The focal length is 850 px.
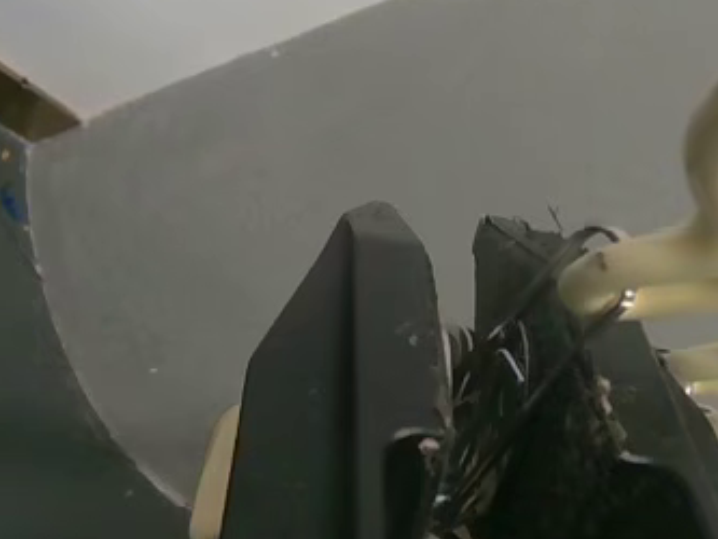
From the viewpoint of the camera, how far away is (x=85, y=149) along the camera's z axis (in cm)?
99.1

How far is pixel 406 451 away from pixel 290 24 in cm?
86.6

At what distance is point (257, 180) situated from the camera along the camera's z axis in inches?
34.56

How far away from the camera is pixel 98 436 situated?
3.059ft

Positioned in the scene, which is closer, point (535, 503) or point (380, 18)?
point (535, 503)

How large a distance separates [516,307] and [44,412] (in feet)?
2.881

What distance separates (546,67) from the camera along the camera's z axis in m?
0.765

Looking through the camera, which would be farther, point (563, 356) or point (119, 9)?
point (119, 9)

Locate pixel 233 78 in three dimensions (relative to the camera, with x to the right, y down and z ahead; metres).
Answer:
(-0.133, -0.204, 0.900)

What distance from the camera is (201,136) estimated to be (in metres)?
0.914

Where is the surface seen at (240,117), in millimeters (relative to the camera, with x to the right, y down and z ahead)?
(-124, -160, 892)

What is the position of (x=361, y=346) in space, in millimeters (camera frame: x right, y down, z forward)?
(0, 6, 69)

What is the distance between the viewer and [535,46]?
770 mm

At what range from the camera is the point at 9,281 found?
0.894m

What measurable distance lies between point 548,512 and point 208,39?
888 mm

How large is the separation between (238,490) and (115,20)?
87.8 centimetres

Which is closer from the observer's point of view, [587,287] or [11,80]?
[587,287]

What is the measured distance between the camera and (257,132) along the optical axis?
34.68 inches

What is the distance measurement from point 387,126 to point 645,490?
2.538 feet

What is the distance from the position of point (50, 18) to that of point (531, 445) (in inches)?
35.14

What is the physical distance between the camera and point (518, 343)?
77mm
